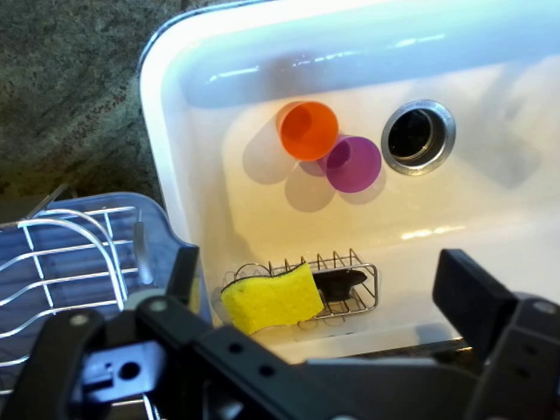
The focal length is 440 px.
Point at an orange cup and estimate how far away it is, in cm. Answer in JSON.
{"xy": [308, 131], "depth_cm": 58.9}
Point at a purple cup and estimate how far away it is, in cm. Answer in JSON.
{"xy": [354, 165], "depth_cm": 61.2}
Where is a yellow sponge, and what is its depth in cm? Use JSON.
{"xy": [274, 299], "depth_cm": 54.7}
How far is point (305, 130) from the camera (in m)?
0.59
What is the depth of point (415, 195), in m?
0.69
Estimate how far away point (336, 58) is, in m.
0.59
